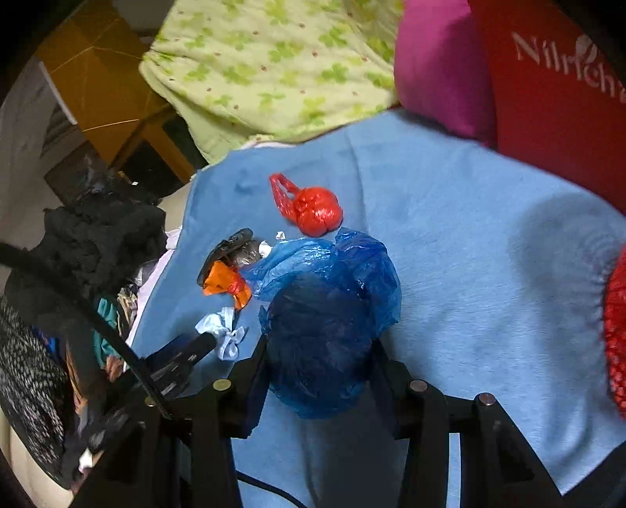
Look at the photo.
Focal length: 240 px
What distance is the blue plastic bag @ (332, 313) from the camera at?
0.107 meters
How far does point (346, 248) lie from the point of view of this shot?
0.136 meters
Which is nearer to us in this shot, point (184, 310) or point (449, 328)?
Point (449, 328)
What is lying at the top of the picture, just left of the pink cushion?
A pale green patterned cloth
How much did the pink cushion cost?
I can't tell its price from the photo.
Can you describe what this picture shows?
A black gripper is positioned at a blue plastic bundle on a blue cloth, with a few smaller knotted plastic bundles beside it and cushions and fabric around the edges.
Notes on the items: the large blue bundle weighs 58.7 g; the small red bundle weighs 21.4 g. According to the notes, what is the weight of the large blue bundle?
58.7 g
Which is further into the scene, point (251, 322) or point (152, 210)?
Point (152, 210)
